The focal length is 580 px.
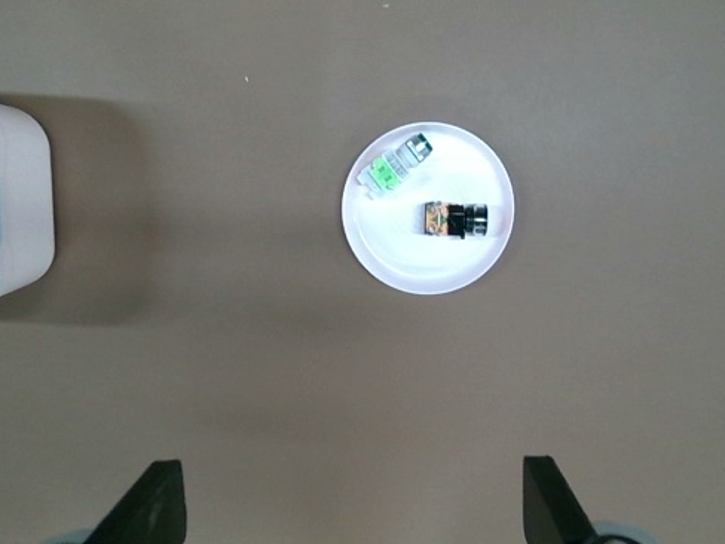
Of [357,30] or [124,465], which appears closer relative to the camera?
[357,30]

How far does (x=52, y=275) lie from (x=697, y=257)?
0.732 metres

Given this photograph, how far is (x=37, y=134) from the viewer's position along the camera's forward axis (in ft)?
2.039

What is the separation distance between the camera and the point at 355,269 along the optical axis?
2.129 ft

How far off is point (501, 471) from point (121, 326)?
0.479 m

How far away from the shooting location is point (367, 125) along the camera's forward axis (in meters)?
0.619

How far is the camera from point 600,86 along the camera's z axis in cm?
59.0

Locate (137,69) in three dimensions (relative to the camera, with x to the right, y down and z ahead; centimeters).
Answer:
(-24.4, -22.1, 63.0)

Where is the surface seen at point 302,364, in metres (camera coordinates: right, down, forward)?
(-0.069, 0.107, 0.675)

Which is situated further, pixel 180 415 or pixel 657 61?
pixel 180 415

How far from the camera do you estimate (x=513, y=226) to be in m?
0.625

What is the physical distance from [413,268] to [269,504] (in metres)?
0.341

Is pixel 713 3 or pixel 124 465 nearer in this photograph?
pixel 713 3

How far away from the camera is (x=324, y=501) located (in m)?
0.703

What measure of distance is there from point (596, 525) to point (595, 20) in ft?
1.893

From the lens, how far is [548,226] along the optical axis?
62.1 cm

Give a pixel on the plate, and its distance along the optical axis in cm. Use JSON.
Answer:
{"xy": [403, 262], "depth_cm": 64.1}

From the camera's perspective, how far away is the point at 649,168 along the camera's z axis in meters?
0.601
